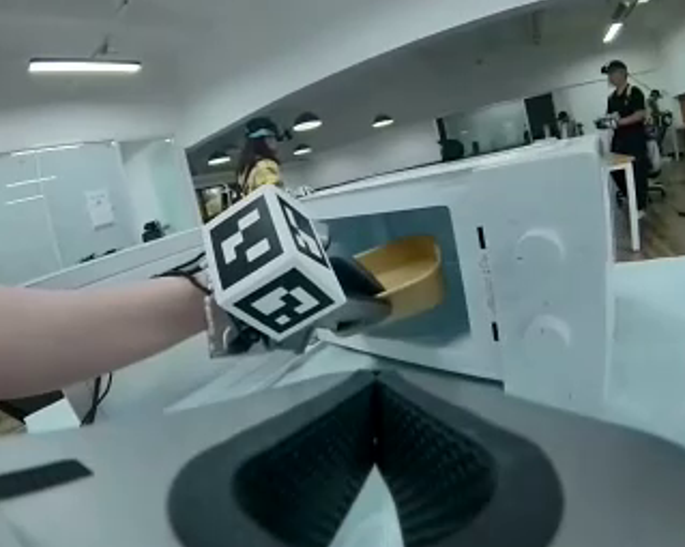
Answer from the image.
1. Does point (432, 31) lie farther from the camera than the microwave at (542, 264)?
Yes
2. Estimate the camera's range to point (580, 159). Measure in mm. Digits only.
174
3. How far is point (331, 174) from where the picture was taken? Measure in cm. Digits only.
514.8
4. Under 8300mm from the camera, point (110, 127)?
Yes
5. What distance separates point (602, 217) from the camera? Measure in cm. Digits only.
17.8
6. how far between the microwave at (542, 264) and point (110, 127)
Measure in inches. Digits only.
204.0
